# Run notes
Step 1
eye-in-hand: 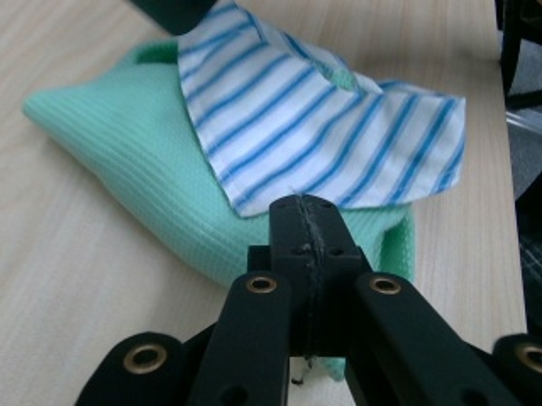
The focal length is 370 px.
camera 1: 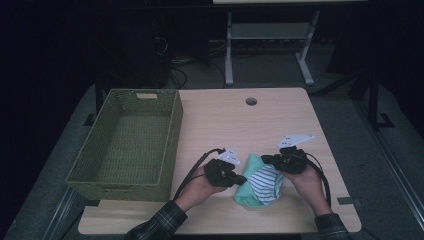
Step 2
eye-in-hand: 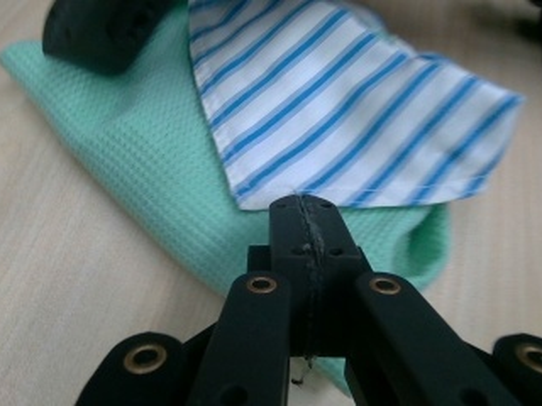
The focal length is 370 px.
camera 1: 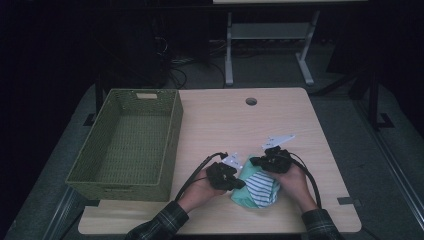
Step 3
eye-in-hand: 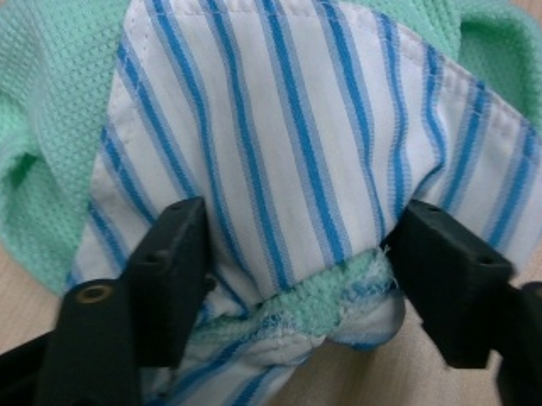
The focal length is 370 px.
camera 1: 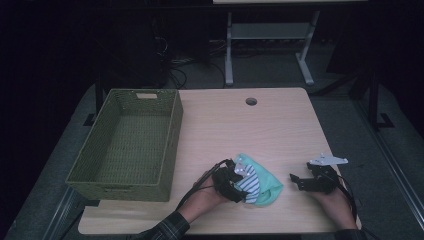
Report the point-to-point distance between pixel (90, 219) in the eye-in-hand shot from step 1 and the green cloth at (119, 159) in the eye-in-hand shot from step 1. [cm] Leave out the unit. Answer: 3.2
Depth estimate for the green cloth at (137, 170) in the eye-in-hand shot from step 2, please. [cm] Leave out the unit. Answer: 13.0
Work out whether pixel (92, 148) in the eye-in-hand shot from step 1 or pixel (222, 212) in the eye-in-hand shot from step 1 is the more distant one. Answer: pixel (92, 148) in the eye-in-hand shot from step 1
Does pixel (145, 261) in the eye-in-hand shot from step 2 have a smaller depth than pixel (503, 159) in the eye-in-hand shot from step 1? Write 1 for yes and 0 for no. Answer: 1
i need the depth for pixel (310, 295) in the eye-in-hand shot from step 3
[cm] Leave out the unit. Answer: 7.9
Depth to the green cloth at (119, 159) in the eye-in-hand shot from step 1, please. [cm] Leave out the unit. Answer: 14.6
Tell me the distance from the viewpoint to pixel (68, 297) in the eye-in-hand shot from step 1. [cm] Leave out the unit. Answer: 14.1
